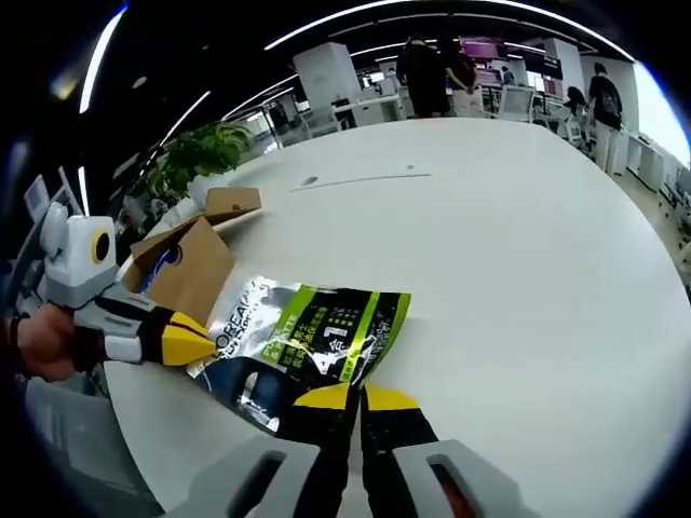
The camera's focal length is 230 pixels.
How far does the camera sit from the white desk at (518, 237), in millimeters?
Somewhere near 192 millimeters.
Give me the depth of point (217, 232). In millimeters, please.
Roughly 439 millimeters.
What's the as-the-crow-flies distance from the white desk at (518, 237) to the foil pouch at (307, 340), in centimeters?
Just about 22.4 centimeters.
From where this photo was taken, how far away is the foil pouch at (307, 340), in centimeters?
That's 14.7 centimeters.
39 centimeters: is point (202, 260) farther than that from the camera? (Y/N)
N
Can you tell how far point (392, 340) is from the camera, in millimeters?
The camera is 134 millimeters from point (392, 340).
